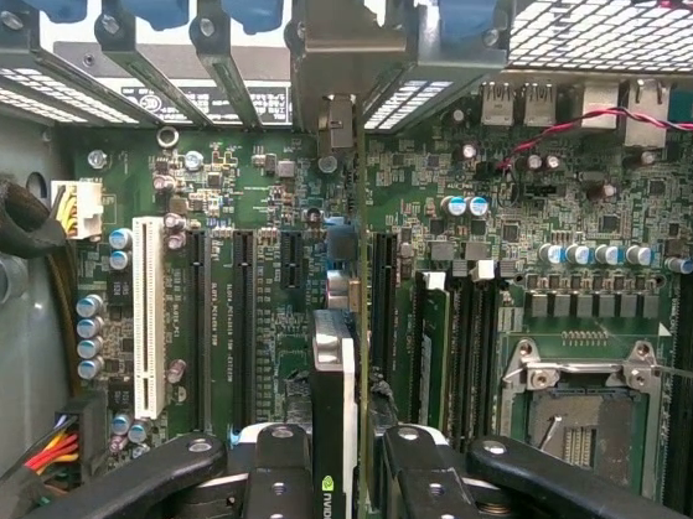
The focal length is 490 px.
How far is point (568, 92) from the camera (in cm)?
19.8
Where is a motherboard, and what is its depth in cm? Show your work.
Location: (520, 287)
Edges: (78, 267), (678, 303)
Span in pixels = √((678 - 78)² + (303 - 267)²) = 601 px
Actual span ≈ 27.4 cm
Distance = focal length · actual span / span in pixels = 490 · 27.4 / 601 = 22.3 cm
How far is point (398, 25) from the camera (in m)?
0.10
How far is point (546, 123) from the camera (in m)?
0.20
